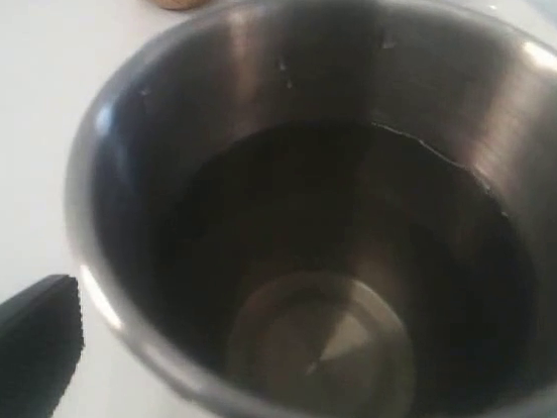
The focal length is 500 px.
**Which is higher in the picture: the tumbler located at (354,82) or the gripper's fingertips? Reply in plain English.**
The tumbler located at (354,82) is higher in the picture.

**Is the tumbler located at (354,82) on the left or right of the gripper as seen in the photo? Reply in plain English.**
Measured against the claw, the tumbler located at (354,82) lies right.

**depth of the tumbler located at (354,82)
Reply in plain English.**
Seen from the camera, the tumbler located at (354,82) lies at a depth of 11.8 cm.

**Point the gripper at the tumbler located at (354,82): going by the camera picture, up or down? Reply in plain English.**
To line up on the tumbler located at (354,82), the camera view shows the gripper should go up.

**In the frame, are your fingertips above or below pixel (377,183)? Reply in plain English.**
The fingertips appear below pixel (377,183) in the frame.

